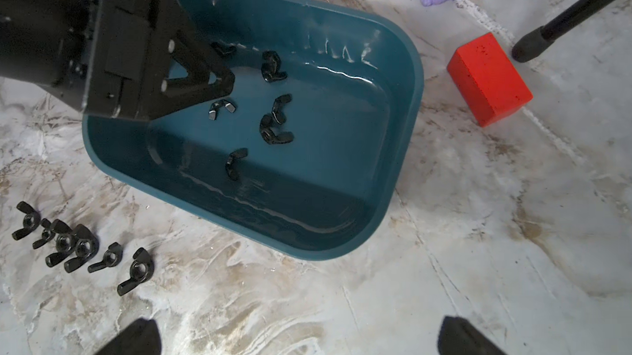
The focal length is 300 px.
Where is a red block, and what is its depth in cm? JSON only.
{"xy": [491, 84], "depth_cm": 22.0}
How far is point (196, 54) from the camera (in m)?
0.19
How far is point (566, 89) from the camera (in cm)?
23.5
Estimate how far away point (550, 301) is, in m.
0.21
